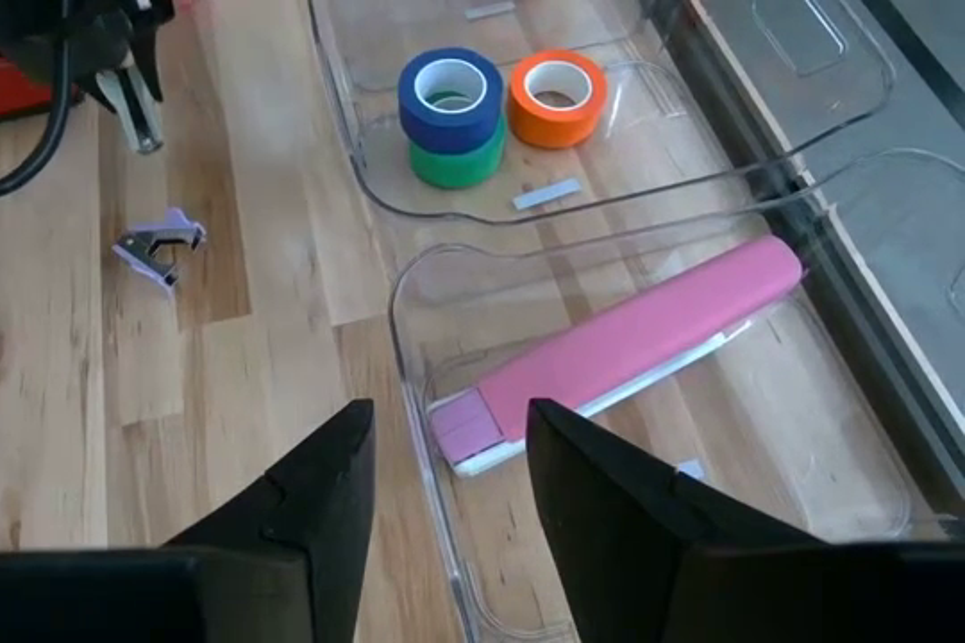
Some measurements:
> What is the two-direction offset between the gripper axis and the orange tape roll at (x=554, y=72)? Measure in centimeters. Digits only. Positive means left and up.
(-8.8, 7.6)
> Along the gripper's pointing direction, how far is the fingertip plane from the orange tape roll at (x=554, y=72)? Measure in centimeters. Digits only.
31.7
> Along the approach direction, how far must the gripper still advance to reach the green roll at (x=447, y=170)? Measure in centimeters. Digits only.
27.2
